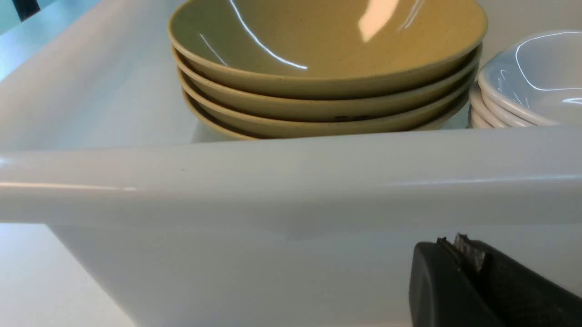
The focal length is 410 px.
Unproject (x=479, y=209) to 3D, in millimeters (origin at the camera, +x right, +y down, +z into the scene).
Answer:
(62, 14, 138)

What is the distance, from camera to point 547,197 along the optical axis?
13.2 cm

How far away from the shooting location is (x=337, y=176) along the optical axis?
0.454ft

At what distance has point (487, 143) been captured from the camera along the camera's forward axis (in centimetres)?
14.2

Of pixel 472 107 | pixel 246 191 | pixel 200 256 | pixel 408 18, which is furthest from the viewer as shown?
pixel 408 18

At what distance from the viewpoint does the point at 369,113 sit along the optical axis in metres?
0.232

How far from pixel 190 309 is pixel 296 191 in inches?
4.84

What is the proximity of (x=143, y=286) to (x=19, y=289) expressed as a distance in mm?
130

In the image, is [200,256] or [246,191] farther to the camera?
[200,256]

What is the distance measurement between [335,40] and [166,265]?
24.3 centimetres

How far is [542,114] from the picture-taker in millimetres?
239

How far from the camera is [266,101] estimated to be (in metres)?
0.232

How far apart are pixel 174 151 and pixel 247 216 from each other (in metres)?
0.038

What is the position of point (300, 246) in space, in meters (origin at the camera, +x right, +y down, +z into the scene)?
(0.003, 0.034, 0.177)

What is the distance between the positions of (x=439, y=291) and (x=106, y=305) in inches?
9.30

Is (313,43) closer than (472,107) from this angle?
No

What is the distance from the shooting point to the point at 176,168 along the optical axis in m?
0.147

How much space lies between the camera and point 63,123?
214 mm

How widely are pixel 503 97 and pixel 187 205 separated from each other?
0.171 metres

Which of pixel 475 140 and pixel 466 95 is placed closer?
pixel 475 140

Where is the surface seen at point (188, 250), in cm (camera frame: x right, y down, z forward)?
(-4.7, 3.7, 18.4)

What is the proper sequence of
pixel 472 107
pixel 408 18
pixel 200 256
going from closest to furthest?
1. pixel 200 256
2. pixel 472 107
3. pixel 408 18

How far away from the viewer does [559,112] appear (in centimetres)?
23.9
